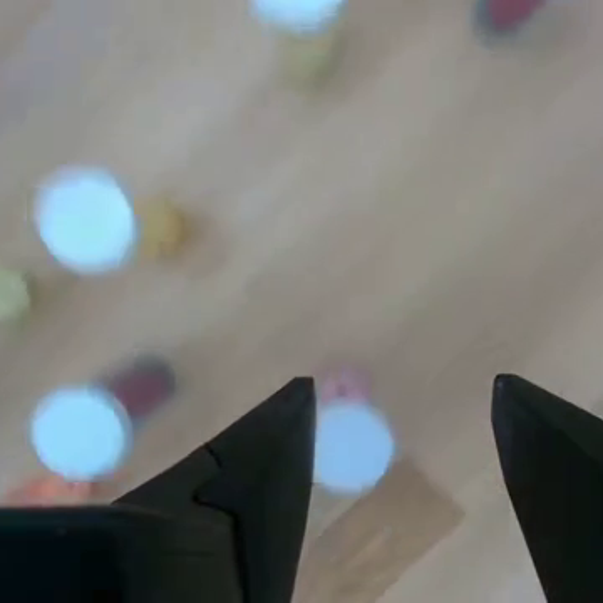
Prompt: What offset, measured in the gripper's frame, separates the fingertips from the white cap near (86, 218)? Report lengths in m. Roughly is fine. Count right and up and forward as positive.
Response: -0.08, +0.03, +0.05

